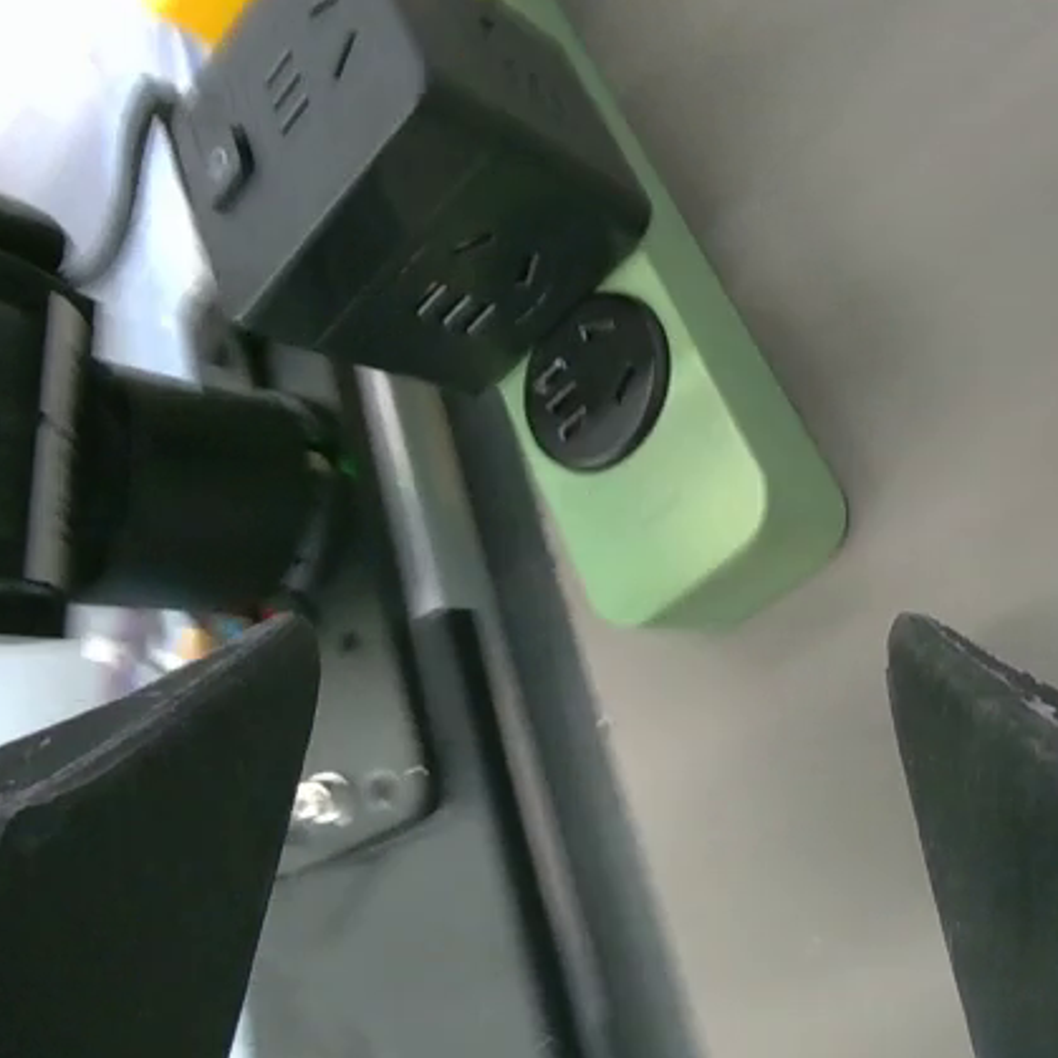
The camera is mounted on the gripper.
Operator: Can I get the width of the black plug located at (x=410, y=183)? Reply in plain English.
Robot: The black plug located at (x=410, y=183): about 8.3 cm.
Operator: depth of the green socket strip located at (x=718, y=516)
Reply in plain English.
Robot: It's roughly 17.8 cm from the lens.
